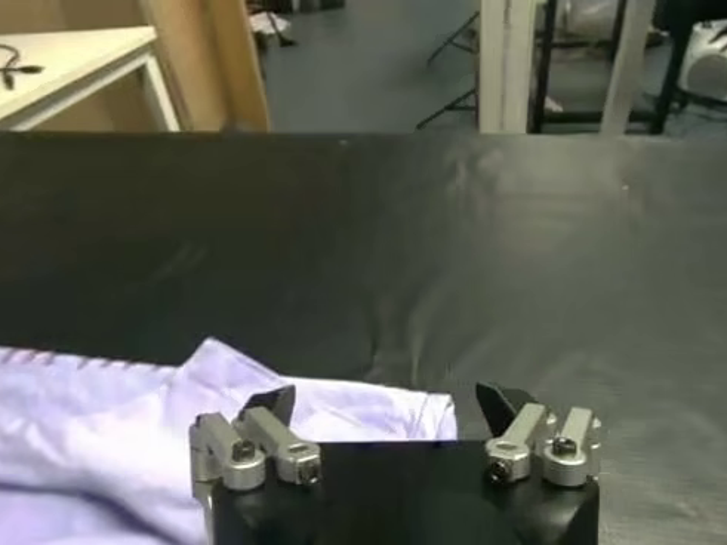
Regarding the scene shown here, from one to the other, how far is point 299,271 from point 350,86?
2.848m

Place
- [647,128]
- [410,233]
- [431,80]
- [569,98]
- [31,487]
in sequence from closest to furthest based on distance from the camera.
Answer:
[31,487], [410,233], [647,128], [569,98], [431,80]

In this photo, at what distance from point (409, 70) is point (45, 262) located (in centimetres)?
302.6

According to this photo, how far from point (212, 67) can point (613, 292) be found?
2350 millimetres

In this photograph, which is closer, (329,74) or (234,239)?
(234,239)

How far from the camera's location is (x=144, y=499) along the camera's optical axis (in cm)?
24.2

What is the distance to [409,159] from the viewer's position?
503 mm

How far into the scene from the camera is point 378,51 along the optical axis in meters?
3.489

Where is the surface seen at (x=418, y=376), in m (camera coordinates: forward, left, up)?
(0.296, -0.033, -0.064)

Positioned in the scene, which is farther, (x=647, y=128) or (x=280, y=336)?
(x=647, y=128)

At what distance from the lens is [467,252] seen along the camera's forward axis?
381 mm

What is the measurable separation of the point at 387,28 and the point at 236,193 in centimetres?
389.8

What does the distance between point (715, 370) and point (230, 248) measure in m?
0.358

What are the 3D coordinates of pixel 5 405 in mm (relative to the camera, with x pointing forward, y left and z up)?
(304, 227, -84)

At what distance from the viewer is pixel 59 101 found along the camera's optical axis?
938 millimetres

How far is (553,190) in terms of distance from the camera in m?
0.432

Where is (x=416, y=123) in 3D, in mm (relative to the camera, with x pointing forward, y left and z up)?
(2469, -269, 750)

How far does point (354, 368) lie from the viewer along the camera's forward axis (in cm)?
30.7

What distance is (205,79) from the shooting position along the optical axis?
87.21 inches

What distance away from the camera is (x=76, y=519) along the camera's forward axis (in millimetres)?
243

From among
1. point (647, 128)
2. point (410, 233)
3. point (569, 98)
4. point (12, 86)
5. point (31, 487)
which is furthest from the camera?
point (569, 98)

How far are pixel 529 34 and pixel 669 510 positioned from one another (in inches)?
42.59

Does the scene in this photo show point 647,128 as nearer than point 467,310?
No
